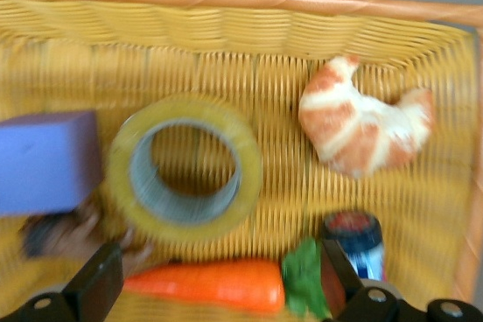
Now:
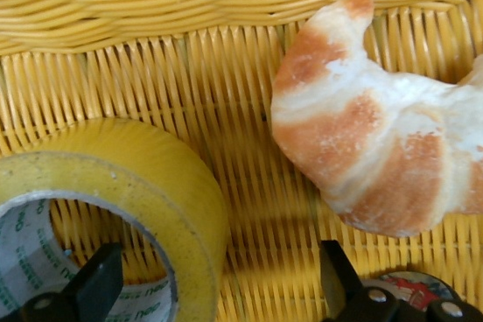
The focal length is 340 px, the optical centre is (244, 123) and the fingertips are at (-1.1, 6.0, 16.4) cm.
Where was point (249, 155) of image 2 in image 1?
[278, 128]
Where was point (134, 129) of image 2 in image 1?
[221, 100]
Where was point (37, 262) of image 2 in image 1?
[147, 167]
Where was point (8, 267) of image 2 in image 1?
[141, 162]
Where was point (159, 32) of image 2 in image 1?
[245, 51]
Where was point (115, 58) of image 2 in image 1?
[215, 59]
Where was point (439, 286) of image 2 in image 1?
[369, 216]
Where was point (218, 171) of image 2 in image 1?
[258, 135]
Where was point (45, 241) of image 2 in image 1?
[149, 157]
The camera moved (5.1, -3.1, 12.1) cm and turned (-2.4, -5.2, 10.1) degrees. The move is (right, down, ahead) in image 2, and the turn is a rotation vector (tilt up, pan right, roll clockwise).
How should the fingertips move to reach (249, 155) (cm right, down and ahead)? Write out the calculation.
Match in image 1: (278, 128)
Lens distortion: small
Without the rotation = (278, 128) rotated by (2.4, 5.2, -10.1) degrees = (309, 105)
Disparity in x = 309 - 249 = 60 px
Pixels from centre = 309 - 244 = 65 px
Depth = (focal length × move right - pixels from centre × move ahead) / disparity = (340 × 5.1 - 65 × 12.1) / 60 = (1734 - 786.5) / 60 = 947.5 / 60 = 15.8 cm
Right of the camera = (x - centre x) × depth / focal length = (249 - 244) × 15.8 / 340 = 0.2 cm
Down from the camera = (y - centre y) × depth / focal length = (155 - 123) × 15.8 / 340 = 1.5 cm
From the fingertips = (right, down, depth) - fingertips = (0.2, 1.5, 15.8) - (-1.1, 6.0, 16.4) = (1.3, -4.5, -0.6) cm
Would closing now pinch that exact spot? no
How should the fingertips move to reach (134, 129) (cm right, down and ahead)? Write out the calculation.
Match in image 1: (221, 100)
Lens distortion: small
Without the rotation = (221, 100) rotated by (2.4, 5.2, -10.1) degrees = (247, 87)
Disparity in x = 247 - 134 = 113 px
Pixels from centre = 247 - 244 = 3 px
Depth = (focal length × move right - pixels from centre × move ahead) / disparity = (340 × 5.1 - 3 × 12.1) / 113 = (1734 - 36.3) / 113 = 1697.7 / 113 = 15.0 cm
Right of the camera = (x - centre x) × depth / focal length = (134 - 244) × 15.0 / 340 = -4.9 cm
Down from the camera = (y - centre y) × depth / focal length = (129 - 123) × 15.0 / 340 = 0.3 cm
From the fingertips = (right, down, depth) - fingertips = (-4.9, 0.3, 15.0) - (-1.1, 6.0, 16.4) = (-3.8, -5.7, -1.4) cm
Would closing now pinch that exact spot? no
